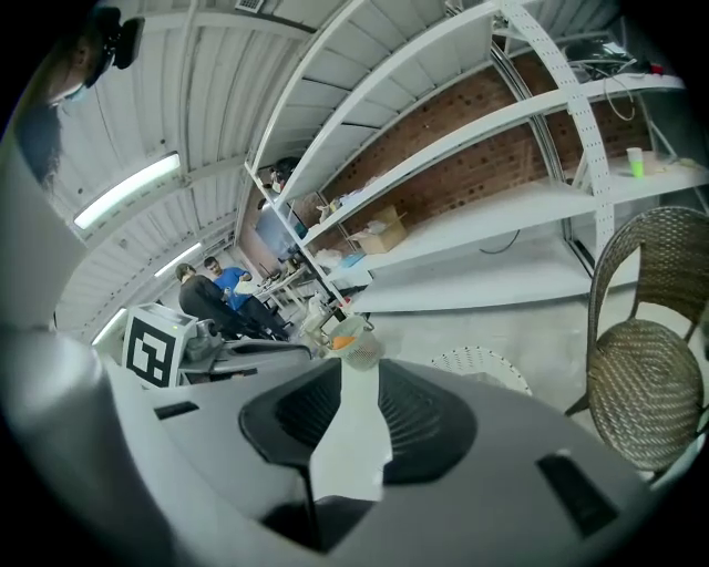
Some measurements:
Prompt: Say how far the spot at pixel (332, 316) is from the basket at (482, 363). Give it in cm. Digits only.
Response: 151.4

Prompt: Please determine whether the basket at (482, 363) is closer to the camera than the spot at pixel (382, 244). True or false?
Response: True.

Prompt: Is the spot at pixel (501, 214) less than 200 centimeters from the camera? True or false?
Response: True.

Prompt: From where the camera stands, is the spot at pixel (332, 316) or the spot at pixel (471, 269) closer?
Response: spot at pixel (471, 269)

